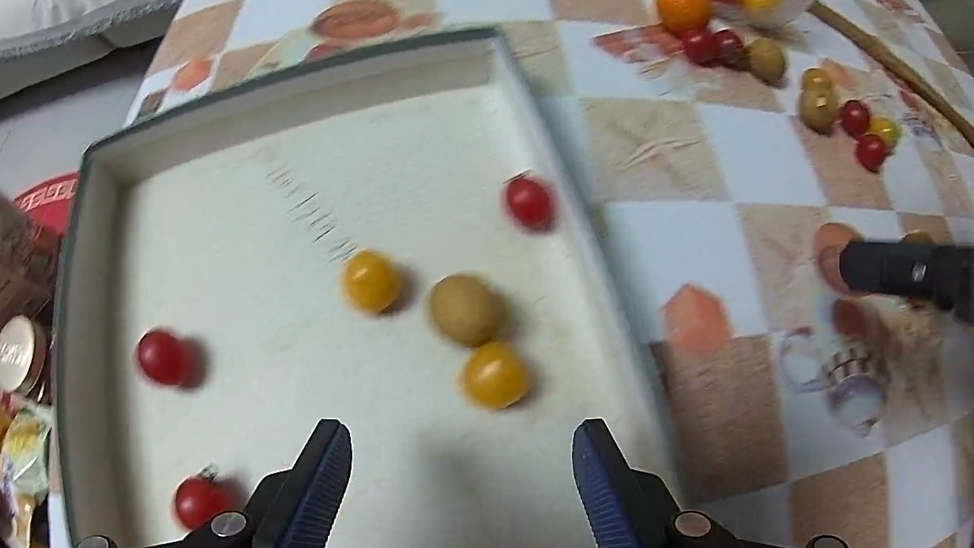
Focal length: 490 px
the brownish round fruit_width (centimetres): 2.6
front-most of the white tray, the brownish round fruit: brownish round fruit
